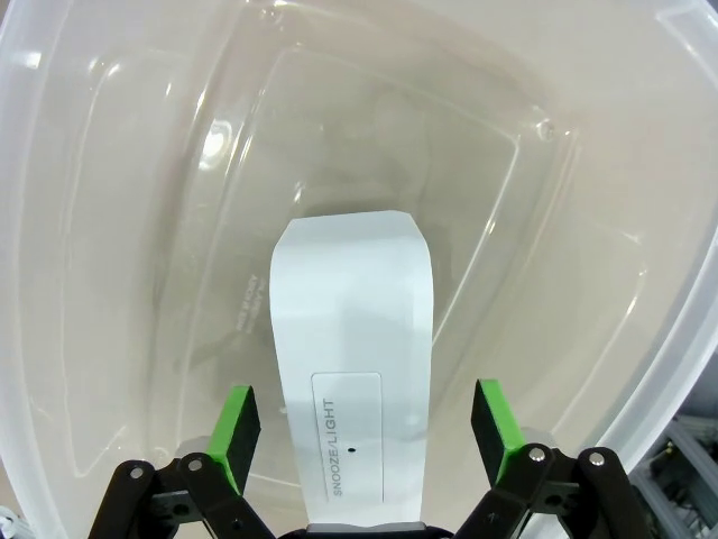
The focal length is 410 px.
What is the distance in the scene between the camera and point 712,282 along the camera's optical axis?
9.6cm

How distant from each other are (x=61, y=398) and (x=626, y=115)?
36.6cm

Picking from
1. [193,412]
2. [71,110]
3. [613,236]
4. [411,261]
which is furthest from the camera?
[193,412]

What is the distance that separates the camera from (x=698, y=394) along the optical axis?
4.874 feet

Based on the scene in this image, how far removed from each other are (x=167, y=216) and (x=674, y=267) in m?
0.279

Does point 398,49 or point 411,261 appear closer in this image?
point 411,261

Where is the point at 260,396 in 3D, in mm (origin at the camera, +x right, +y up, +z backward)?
(-53, -64, -210)

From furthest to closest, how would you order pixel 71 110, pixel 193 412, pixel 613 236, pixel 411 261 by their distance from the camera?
pixel 193 412 > pixel 613 236 > pixel 71 110 > pixel 411 261

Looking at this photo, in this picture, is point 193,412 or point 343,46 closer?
point 343,46

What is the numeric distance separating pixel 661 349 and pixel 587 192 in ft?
0.297

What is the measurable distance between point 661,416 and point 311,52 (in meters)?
0.191

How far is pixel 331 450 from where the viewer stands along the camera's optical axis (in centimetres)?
13.3

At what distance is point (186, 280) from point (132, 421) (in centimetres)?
10.8

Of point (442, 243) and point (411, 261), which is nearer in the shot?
point (411, 261)

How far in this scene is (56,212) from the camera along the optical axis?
16.6 centimetres

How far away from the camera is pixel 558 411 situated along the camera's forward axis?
224 mm

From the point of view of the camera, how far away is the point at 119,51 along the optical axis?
14.1 centimetres

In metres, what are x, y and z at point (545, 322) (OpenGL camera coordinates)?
(0.097, -0.023, -0.198)

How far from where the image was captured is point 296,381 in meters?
0.122

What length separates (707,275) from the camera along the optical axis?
0.320ft

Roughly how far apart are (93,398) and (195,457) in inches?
6.45

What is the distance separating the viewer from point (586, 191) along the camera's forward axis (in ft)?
0.567

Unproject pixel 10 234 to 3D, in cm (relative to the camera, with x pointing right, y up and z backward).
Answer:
(-19.5, 2.5, -16.7)
